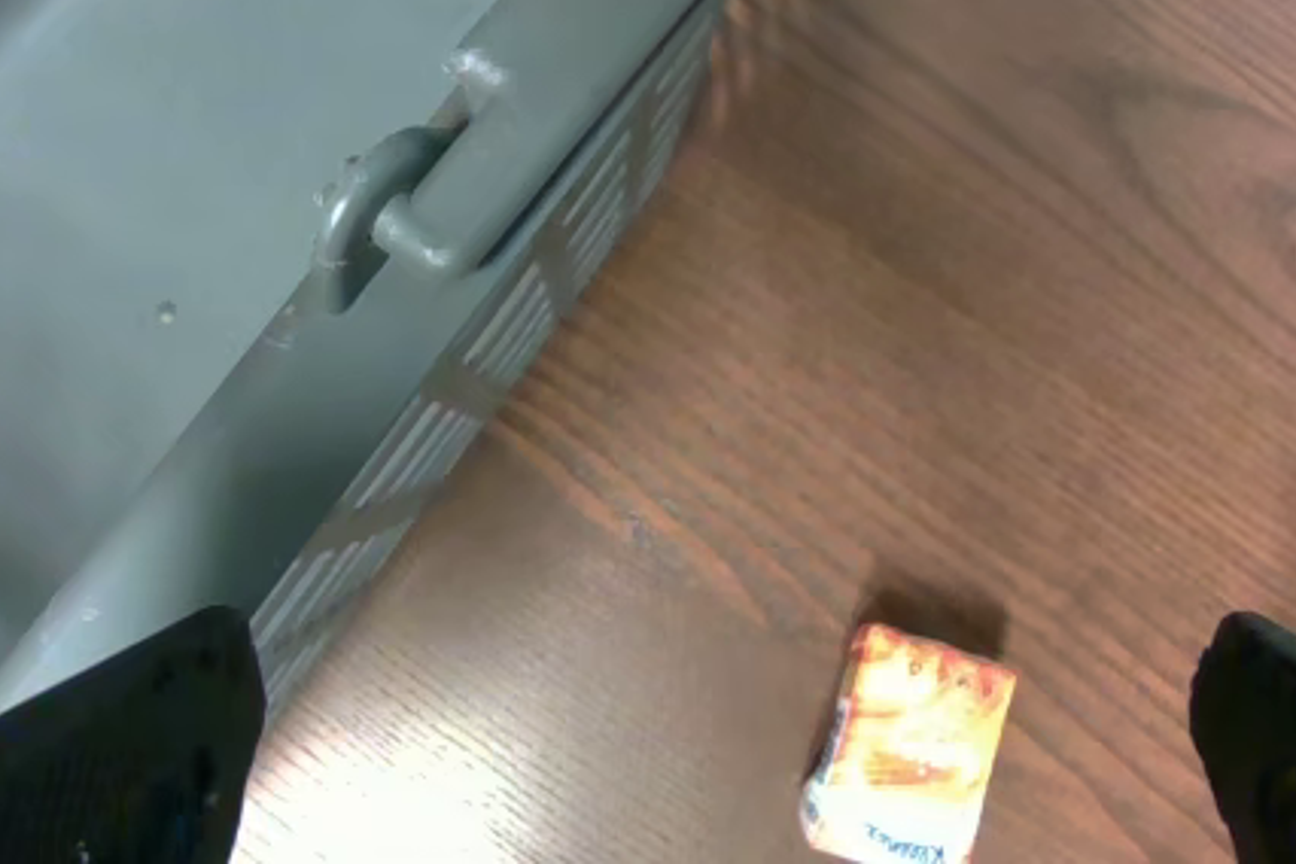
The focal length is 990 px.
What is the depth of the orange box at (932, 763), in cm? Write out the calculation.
True size ≈ 5.2 cm
Opposite edges: (835, 733), (986, 780)
Apparent size = √((986 - 835)² + (780 - 733)²) = 158 px
Distance = focal length · true size / apparent size = 990 · 5.2 / 158 = 32.6 cm
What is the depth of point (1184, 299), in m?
0.395
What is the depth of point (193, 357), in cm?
35.9
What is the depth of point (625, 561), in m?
0.362
